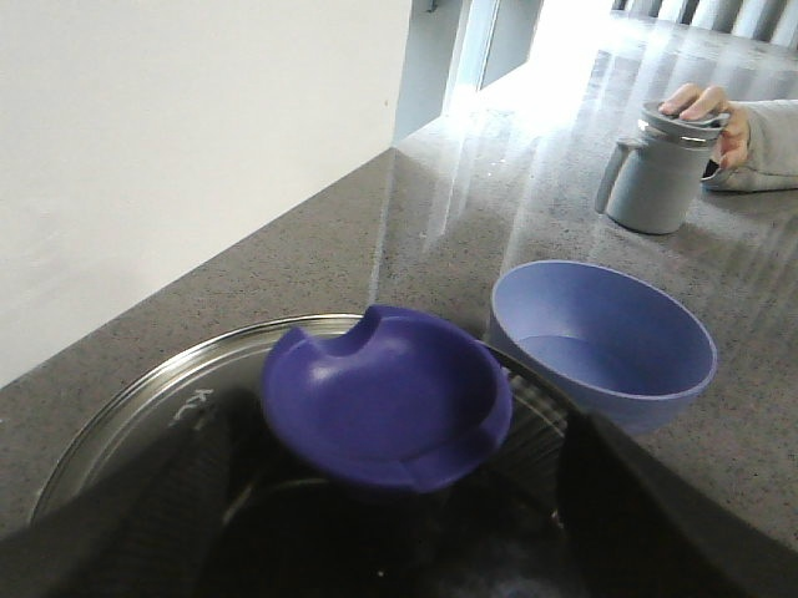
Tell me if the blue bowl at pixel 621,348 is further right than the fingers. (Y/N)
Y
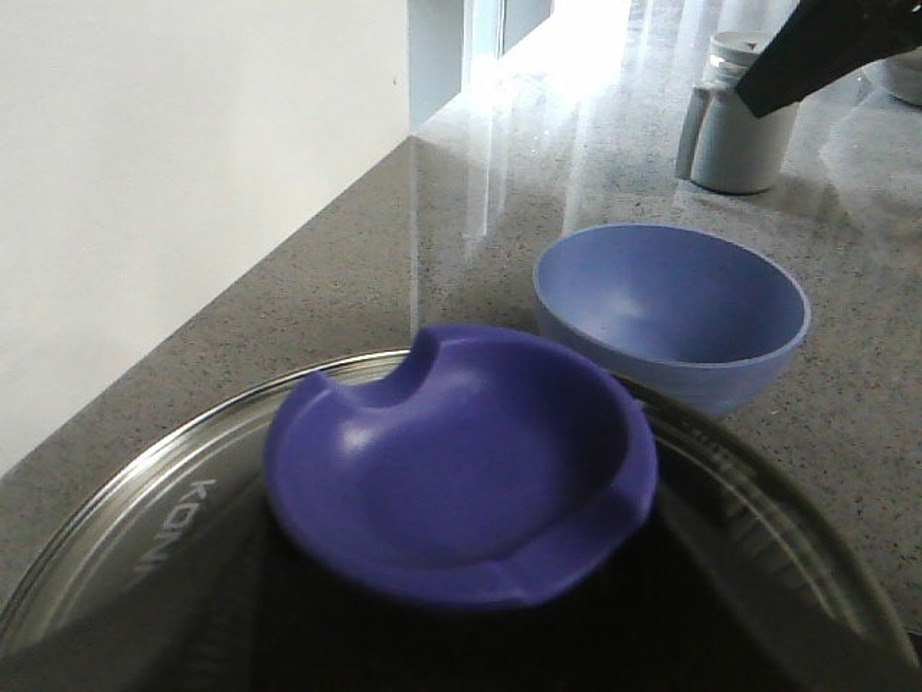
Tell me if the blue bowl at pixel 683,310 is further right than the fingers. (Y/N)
Y
